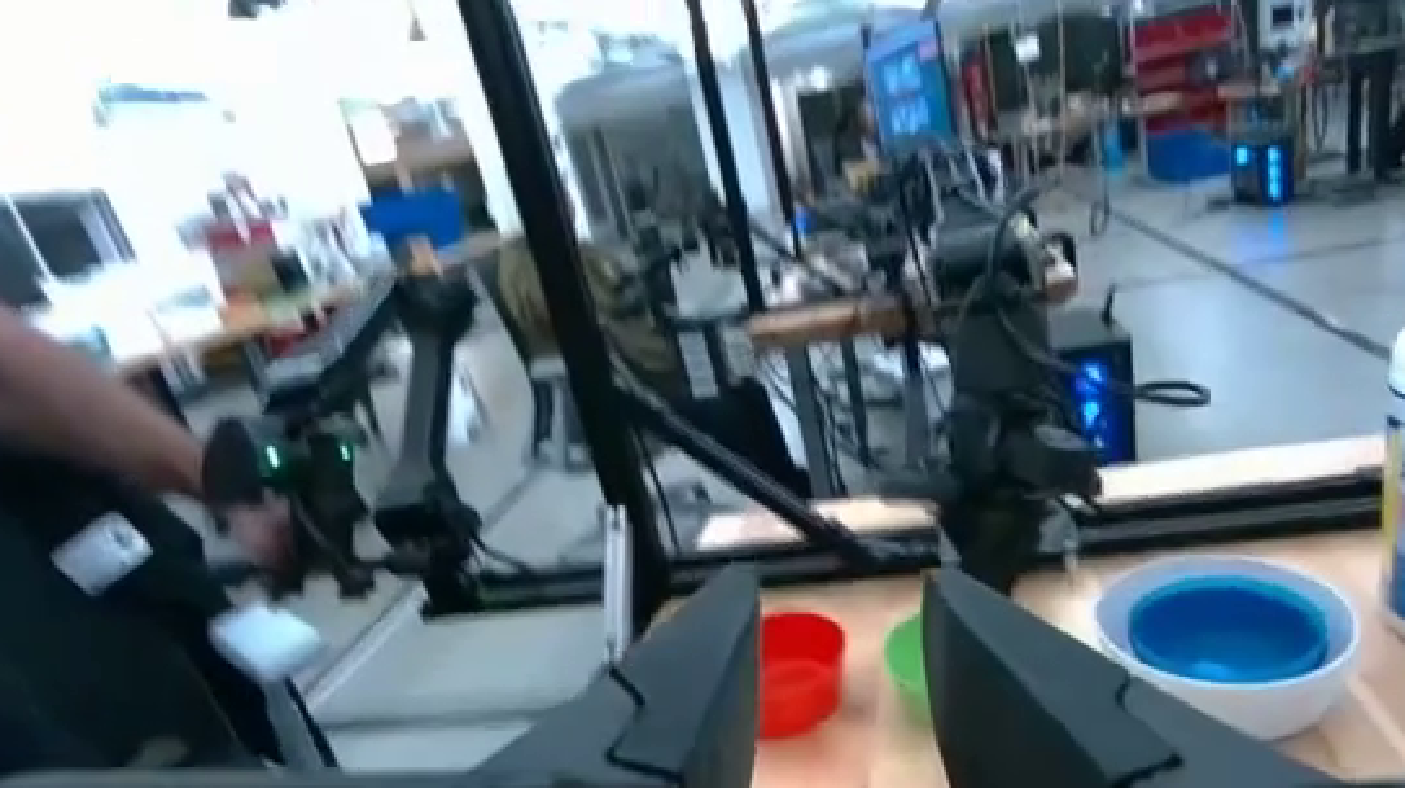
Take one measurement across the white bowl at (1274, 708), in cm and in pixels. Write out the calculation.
Real span: about 15.5 cm
Edge pixels: (1124, 578), (1344, 688)
Span in pixels = sqrt((1344 - 1124)^2 + (688 - 578)^2) = 246 px
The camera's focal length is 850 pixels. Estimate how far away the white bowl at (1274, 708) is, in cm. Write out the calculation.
Depth = focal length * real span / span in pixels = 850 * 15.5 / 246 = 53.6 cm
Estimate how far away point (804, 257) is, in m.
2.426
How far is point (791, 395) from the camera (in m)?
2.481
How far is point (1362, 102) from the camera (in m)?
5.288
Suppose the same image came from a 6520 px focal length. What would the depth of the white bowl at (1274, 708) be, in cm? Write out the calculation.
Depth = focal length * real span / span in pixels = 6520 * 15.5 / 246 = 410.8 cm
